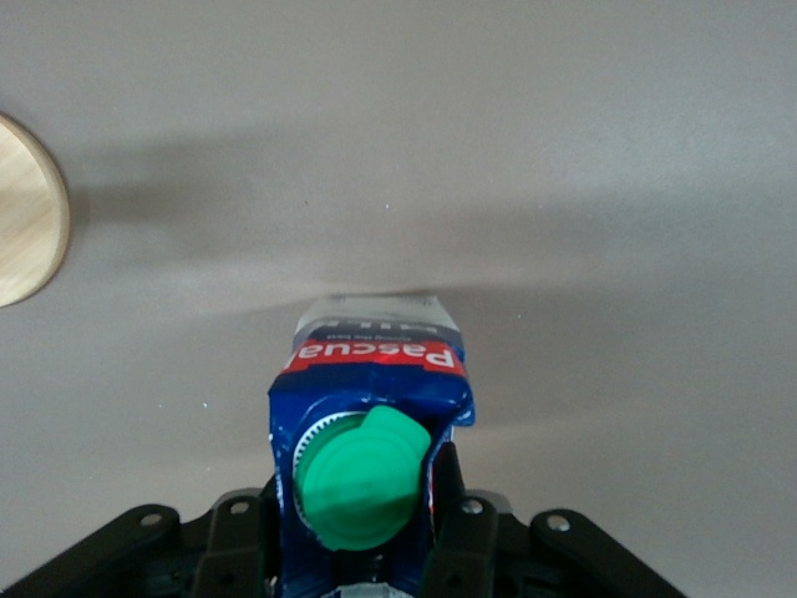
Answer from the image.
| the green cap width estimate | 3.0 cm. |
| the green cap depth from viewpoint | 11.2 cm. |
